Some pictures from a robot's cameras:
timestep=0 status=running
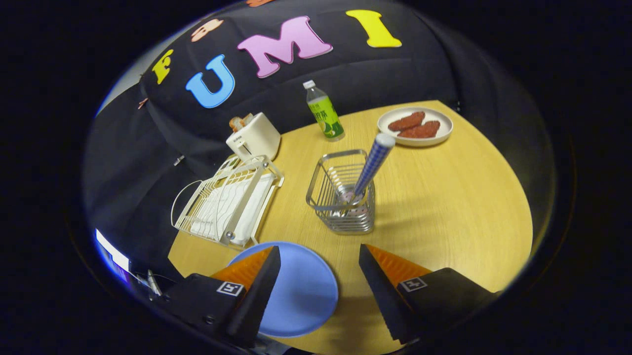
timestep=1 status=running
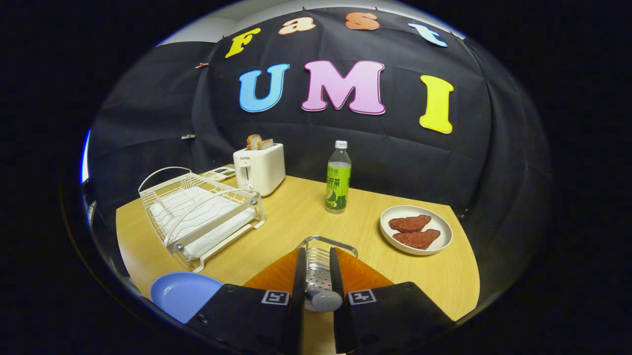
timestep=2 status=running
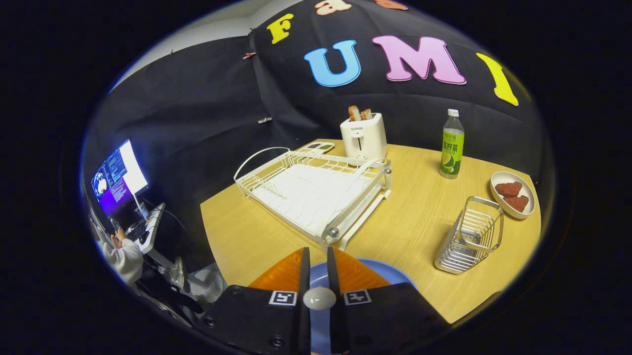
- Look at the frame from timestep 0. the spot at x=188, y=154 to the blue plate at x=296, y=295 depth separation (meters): 0.674
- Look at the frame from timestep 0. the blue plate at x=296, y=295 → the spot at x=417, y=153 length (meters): 0.374
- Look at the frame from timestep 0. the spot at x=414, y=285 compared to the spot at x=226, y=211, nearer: spot at x=414, y=285
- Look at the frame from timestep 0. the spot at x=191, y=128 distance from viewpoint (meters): 0.699
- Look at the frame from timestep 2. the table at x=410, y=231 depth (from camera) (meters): 0.252
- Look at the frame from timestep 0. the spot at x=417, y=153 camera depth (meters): 0.293
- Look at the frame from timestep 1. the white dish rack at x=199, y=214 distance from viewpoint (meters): 0.355
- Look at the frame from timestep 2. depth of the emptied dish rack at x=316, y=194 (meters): 0.430
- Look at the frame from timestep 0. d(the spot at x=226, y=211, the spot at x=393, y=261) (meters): 0.476
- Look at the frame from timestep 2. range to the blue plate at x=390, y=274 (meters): 0.181
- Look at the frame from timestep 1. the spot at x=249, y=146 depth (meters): 0.488
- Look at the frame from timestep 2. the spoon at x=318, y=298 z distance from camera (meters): 0.062
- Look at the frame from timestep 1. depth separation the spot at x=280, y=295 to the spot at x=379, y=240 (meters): 0.258
